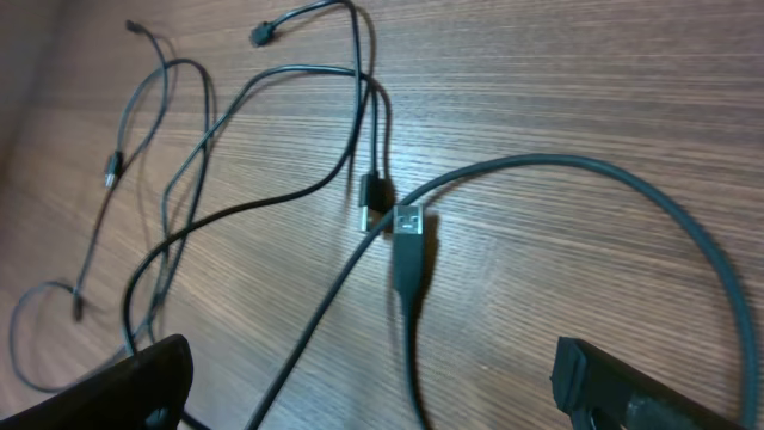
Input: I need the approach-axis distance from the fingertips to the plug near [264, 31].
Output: Close to 0.222m.
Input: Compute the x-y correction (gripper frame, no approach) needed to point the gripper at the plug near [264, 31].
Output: It's 0.080m to the left and 0.075m up.
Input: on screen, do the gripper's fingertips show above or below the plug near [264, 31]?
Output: In the camera image, the gripper's fingertips are below the plug near [264, 31].
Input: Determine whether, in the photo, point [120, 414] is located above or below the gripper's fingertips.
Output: Point [120, 414] appears below the gripper's fingertips in the photo.
